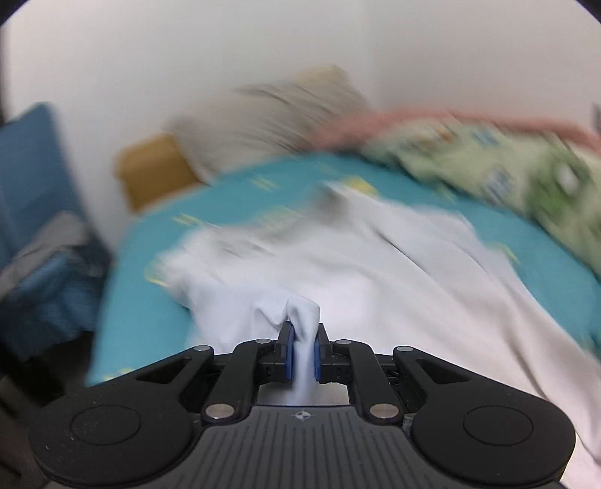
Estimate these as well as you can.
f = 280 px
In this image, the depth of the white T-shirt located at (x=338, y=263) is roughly 0.307 m.
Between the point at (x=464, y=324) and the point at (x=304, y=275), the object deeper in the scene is the point at (x=304, y=275).
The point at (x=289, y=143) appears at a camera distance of 0.764 m.
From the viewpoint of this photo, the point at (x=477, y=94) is 0.675 m away.
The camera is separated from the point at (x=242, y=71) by 0.819 m.
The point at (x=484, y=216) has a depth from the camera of 0.395 m.
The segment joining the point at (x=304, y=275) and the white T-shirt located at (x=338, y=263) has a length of 0.041 m.
